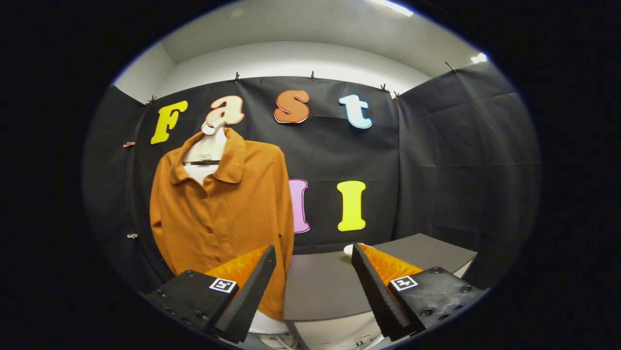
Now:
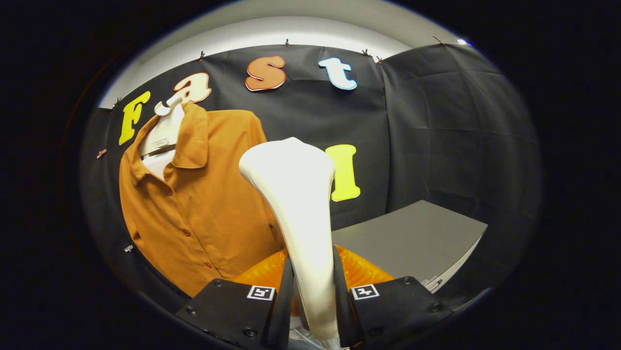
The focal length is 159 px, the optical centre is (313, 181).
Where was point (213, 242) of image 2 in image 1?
[230, 241]
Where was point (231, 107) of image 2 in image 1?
[260, 135]
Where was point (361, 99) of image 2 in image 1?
[375, 138]
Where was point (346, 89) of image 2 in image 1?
[362, 127]
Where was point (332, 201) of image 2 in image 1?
[338, 229]
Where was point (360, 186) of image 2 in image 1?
[366, 220]
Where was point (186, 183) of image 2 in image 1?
[220, 192]
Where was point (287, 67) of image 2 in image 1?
[311, 102]
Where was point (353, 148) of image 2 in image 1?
[363, 185]
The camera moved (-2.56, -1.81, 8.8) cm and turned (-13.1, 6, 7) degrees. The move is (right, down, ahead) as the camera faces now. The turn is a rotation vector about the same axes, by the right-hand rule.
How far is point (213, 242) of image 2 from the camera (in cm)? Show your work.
In image 1: (230, 241)
Lens distortion: too large to triangulate
Depth ≈ 23.2 cm
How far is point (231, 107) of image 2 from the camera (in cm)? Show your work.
In image 1: (260, 135)
Lens distortion: too large to triangulate
Depth ≈ 57.9 cm
